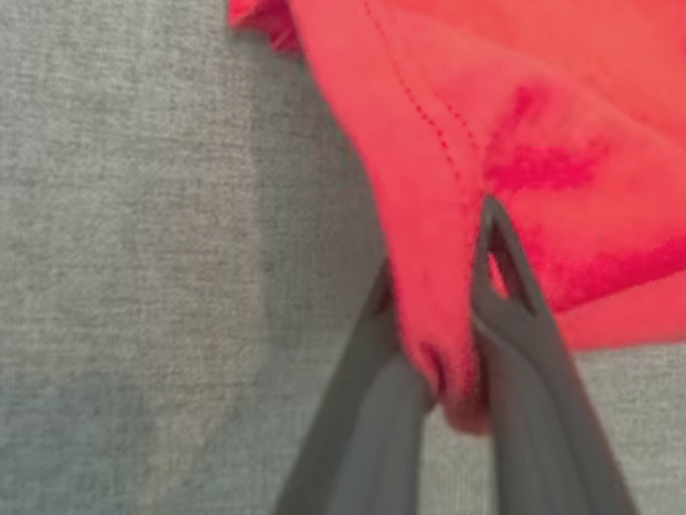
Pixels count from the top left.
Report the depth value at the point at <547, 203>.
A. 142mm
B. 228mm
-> A
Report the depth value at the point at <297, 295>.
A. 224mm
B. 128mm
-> B
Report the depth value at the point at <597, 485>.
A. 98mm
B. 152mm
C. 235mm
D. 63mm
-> D
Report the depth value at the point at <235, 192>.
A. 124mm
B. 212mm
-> A
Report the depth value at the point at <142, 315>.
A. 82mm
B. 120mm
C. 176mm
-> B
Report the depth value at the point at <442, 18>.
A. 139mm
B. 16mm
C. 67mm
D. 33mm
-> A
